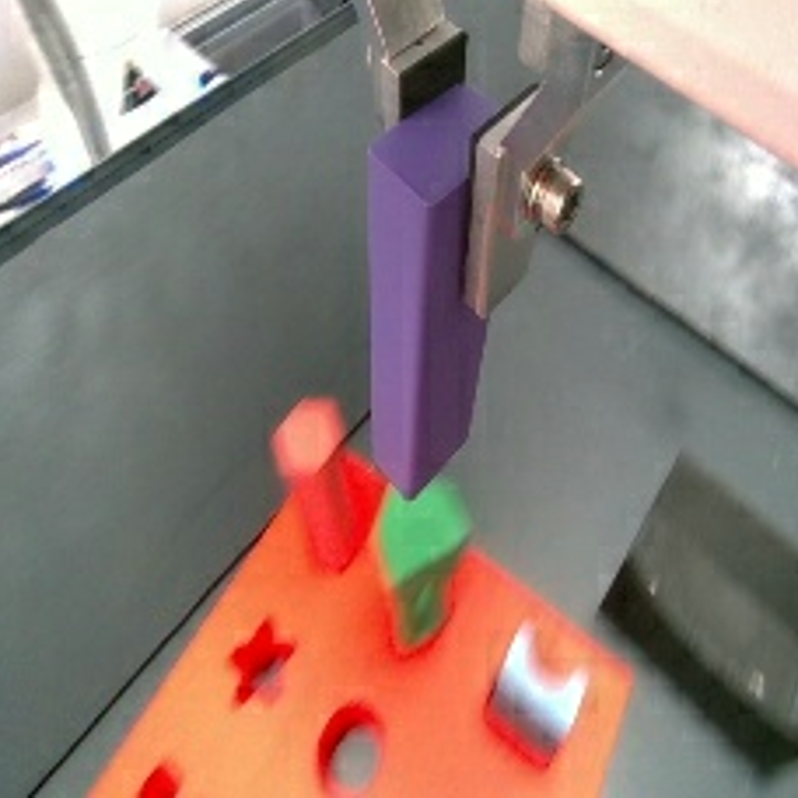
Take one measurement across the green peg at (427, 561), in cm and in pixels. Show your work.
Real size ≈ 4.0 cm
Endpoints: (383, 573), (464, 552)
Apparent size = √((464 - 383)² + (573 - 552)²) = 84 px
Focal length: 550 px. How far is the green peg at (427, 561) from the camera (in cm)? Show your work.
Distance = focal length × real size / apparent size = 550 × 4.0 / 84 = 26.2 cm
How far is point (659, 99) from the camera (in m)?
0.518
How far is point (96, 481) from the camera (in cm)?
35.1
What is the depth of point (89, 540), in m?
0.349
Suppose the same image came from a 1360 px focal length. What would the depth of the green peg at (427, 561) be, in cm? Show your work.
Distance = focal length × real size / apparent size = 1360 × 4.0 / 84 = 64.8 cm
